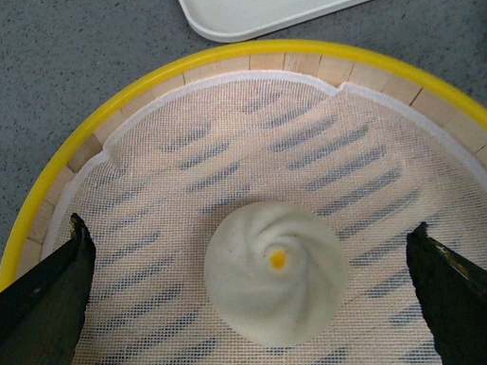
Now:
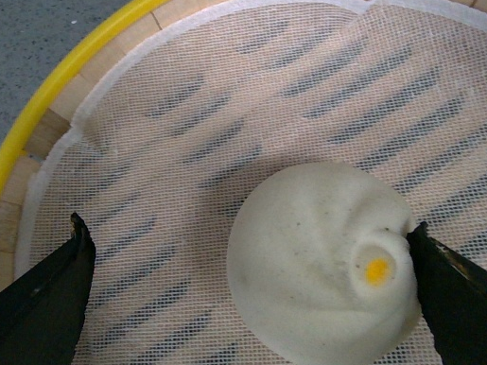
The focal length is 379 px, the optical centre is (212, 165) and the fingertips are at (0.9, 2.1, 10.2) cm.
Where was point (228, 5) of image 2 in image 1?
[236, 74]
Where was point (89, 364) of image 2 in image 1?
[90, 346]
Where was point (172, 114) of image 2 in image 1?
[181, 151]
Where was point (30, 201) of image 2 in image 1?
[61, 204]
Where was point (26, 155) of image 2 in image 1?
[67, 167]
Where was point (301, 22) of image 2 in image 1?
[288, 95]
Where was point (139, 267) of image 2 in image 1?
[142, 269]
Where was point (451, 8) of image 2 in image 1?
[393, 102]
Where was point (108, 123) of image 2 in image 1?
[128, 150]
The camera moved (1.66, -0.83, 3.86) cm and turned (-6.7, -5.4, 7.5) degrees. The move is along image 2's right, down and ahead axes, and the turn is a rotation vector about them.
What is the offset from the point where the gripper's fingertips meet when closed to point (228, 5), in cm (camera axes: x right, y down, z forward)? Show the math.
Match in image 1: (236, 74)
Lens distortion: small
Without the rotation = (236, 74) rotated by (6.7, 5.4, -7.5) degrees = (258, 20)
Shift in x = 258 - 228 = 30 px
Pixels from centre = 258 - 212 = 46 px
Depth = (focal length * move right - pixels from centre * move ahead) / shift = (379 * 1.66 - 46 * 3.86) / 30 = (629.14 - 177.56) / 30 = 451.58 / 30 = 15.1 cm
Right of the camera = (x - centre x) * depth / focal length = (228 - 212) * 15.1 / 379 = 0.6 cm
Down from the camera = (y - centre y) * depth / focal length = (5 - 165) * 15.1 / 379 = -6.4 cm
Offset = (right, down, depth) - fingertips = (0.6, -6.4, 15.1) - (0.9, 2.1, 10.2) = (-0.3, -8.5, 4.9) cm
Is that point where the fingertips would close? no
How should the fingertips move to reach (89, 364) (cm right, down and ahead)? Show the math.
Match in image 1: (90, 346)
Lens distortion: small
Without the rotation = (90, 346) rotated by (6.7, 5.4, -7.5) degrees = (153, 302)
Shift in x = 153 - 89 = 64 px
Pixels from centre = 153 - 212 = -59 px
Depth = (focal length * move right - pixels from centre * move ahead) / shift = (379 * 1.66 - (-59) * 3.86) / 64 = (629.14 - (-227.74)) / 64 = 856.88 / 64 = 13.4 cm
Right of the camera = (x - centre x) * depth / focal length = (89 - 212) * 13.4 / 379 = -4.3 cm
Down from the camera = (y - centre y) * depth / focal length = (364 - 165) * 13.4 / 379 = 7.0 cm
Offset = (right, down, depth) - fingertips = (-4.3, 7.0, 13.4) - (0.9, 2.1, 10.2) = (-5.2, 4.9, 3.2) cm
Is that point where the fingertips would close? no
